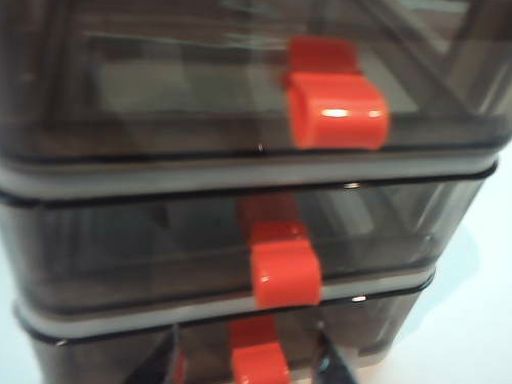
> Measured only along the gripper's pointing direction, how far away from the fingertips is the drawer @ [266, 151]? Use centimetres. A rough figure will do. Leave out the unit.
3
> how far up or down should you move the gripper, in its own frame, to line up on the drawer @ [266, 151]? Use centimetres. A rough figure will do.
3 up
